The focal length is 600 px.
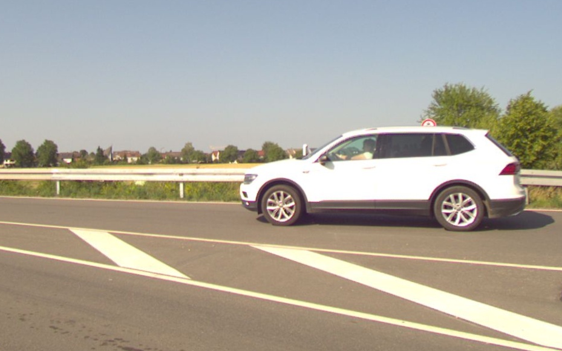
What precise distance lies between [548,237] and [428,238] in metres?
1.65

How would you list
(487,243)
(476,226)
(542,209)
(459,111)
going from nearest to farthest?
(487,243) < (542,209) < (476,226) < (459,111)

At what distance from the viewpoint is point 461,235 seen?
9411 mm

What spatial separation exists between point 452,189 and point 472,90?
2341 inches

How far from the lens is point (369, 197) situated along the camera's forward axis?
9.98m

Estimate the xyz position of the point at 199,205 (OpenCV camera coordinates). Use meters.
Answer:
(-1.90, 0.67, 13.92)

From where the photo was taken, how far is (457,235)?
944 cm

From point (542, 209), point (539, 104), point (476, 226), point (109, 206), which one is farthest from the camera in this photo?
point (539, 104)

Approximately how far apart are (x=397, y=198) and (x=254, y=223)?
2.50m

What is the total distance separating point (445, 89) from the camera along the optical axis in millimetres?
66080

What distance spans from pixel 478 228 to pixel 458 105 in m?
56.4

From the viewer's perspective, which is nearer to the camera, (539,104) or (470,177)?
(470,177)

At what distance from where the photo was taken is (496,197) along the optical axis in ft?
31.3

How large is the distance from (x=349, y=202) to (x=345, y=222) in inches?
13.2

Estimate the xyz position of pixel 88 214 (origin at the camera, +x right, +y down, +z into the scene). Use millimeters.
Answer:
(-4025, 801, 12231)

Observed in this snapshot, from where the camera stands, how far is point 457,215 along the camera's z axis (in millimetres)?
9826

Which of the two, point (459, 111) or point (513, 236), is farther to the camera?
point (459, 111)

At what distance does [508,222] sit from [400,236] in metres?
1.61

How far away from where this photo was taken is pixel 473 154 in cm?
1041

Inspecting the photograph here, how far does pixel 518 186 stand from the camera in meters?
9.55

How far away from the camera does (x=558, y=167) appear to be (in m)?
9.50

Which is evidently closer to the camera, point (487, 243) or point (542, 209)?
point (487, 243)

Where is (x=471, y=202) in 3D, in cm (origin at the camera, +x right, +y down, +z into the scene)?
(286, 38, 976)
